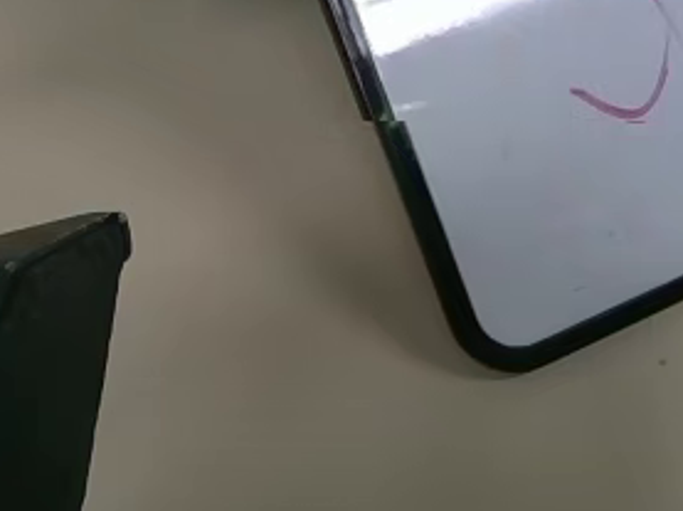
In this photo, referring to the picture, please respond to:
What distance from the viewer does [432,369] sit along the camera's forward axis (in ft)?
0.624

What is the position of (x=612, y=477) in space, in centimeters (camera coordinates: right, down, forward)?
(4.8, 3.9, 17.4)

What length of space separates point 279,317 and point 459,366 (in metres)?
0.037

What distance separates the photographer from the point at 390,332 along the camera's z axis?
0.195m

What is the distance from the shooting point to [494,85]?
18.6 cm

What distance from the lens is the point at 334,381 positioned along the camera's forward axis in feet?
0.618

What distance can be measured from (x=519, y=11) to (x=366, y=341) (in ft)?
0.235

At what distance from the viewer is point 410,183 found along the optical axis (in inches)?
7.18

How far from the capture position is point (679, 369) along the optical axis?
0.188 metres

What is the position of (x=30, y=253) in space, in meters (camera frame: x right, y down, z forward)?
(-0.025, 0.000, 0.081)

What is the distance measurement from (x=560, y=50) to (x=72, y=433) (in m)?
0.135

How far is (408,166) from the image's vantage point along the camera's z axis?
0.182 m

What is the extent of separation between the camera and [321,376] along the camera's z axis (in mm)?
189

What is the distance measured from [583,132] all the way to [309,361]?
70 millimetres

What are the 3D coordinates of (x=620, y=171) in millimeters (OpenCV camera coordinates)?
(56, -17, 192)

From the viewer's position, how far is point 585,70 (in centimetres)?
19.1
